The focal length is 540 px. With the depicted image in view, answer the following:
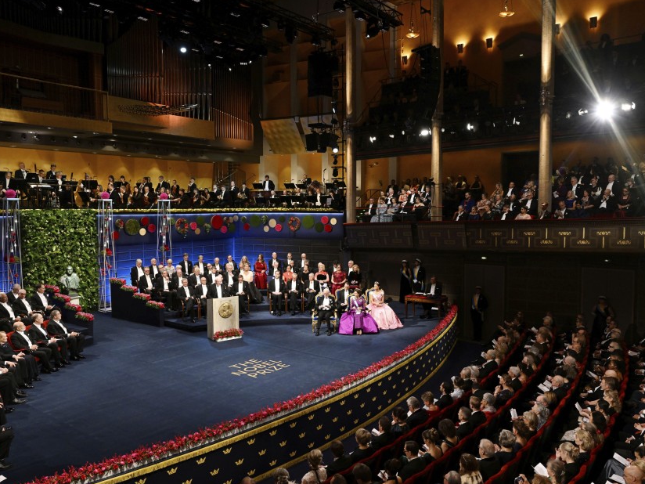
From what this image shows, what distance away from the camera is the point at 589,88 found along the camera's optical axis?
14.5m

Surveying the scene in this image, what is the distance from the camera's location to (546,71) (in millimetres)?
14619

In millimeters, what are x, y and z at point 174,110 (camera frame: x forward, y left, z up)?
(18966, 5220, 4618)

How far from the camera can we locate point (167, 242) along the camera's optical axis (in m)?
17.9

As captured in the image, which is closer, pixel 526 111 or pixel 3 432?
pixel 3 432

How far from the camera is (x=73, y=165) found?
62.0 feet

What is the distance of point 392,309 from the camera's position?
14.3 m

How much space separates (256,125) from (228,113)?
194 cm

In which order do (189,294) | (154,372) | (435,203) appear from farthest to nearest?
(435,203) > (189,294) > (154,372)

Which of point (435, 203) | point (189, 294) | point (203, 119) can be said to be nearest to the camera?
point (189, 294)

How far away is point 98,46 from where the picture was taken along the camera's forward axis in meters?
17.6

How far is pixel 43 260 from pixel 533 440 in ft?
41.3

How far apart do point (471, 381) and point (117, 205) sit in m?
12.5

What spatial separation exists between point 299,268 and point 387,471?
1144cm

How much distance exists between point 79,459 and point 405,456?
3966mm

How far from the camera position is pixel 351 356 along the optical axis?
35.5 feet

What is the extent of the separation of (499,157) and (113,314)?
13574 millimetres

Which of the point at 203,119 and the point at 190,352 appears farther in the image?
the point at 203,119

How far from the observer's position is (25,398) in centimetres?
859

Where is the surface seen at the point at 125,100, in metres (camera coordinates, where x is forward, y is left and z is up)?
(17.76, 6.48, 4.66)

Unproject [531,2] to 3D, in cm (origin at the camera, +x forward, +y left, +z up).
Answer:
(1819, -714, 816)

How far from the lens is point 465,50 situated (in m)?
19.9
